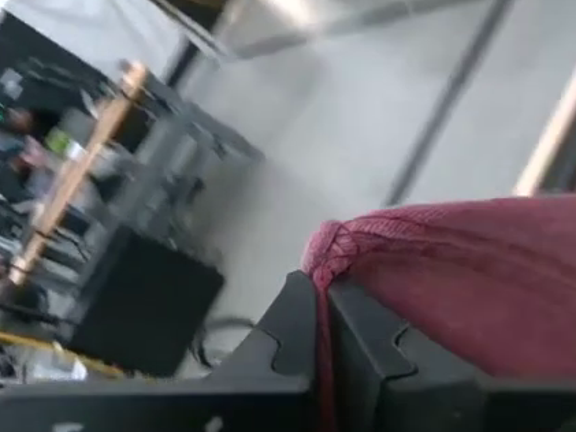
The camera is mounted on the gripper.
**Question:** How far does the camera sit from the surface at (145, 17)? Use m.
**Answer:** 4.295

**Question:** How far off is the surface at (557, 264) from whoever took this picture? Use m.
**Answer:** 0.113

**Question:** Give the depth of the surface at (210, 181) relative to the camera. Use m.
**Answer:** 2.992

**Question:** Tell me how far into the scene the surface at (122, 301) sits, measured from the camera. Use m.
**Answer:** 1.986

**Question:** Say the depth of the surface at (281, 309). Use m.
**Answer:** 0.082

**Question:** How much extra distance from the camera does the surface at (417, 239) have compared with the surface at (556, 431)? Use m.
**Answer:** 0.075

